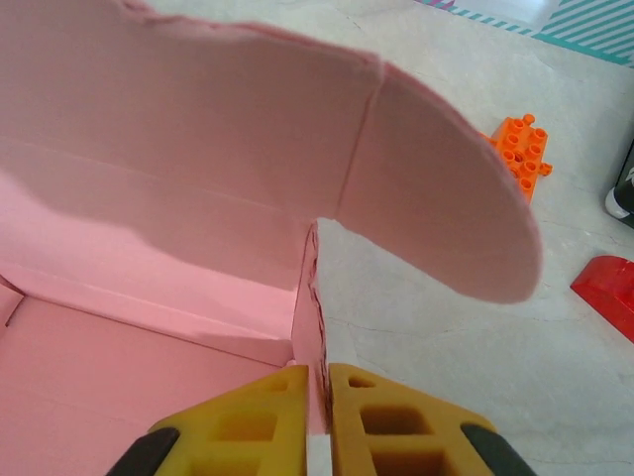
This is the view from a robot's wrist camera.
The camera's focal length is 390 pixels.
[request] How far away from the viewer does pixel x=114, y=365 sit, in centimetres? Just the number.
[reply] 19.4
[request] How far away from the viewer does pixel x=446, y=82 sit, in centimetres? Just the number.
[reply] 30.9
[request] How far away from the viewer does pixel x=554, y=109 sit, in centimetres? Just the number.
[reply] 31.2
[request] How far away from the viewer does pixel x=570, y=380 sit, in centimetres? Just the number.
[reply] 21.8
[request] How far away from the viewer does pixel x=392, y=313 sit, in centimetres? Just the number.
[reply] 22.2
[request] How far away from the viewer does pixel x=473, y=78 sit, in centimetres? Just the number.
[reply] 31.6
